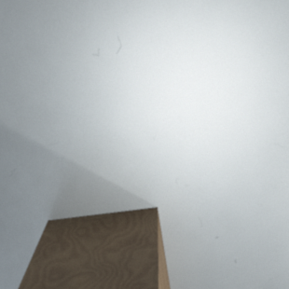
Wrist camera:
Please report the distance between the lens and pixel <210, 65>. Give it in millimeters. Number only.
174
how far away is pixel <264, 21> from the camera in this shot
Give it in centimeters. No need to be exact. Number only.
17
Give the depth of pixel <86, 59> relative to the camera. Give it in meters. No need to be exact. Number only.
0.17
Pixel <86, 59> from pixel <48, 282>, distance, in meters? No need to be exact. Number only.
0.09
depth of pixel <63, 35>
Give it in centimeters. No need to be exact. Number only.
17
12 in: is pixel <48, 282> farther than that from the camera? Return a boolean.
False
